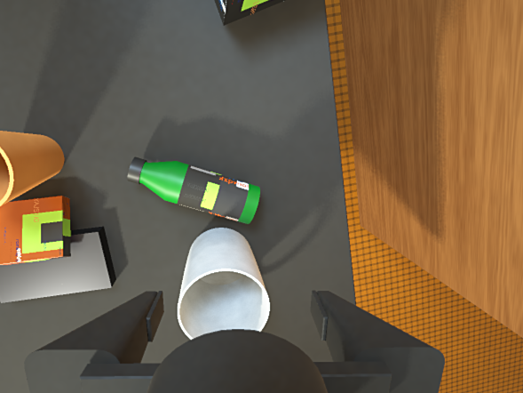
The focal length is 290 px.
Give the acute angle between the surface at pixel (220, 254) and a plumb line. 0 degrees.
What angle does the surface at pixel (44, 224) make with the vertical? 64 degrees.
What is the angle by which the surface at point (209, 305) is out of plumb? 1 degree.
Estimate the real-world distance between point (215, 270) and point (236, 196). 0.096 meters.
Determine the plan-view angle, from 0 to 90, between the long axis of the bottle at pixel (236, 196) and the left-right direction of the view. 20 degrees.
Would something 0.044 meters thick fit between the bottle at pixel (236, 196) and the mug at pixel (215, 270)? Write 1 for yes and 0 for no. 0
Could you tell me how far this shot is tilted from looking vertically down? 17 degrees.
